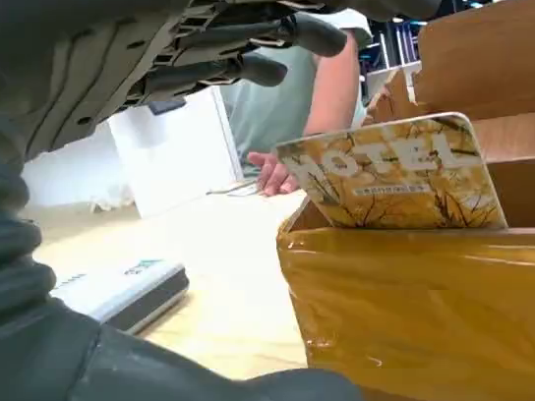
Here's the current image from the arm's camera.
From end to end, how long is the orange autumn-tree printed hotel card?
53 mm

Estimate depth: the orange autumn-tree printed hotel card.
109 mm

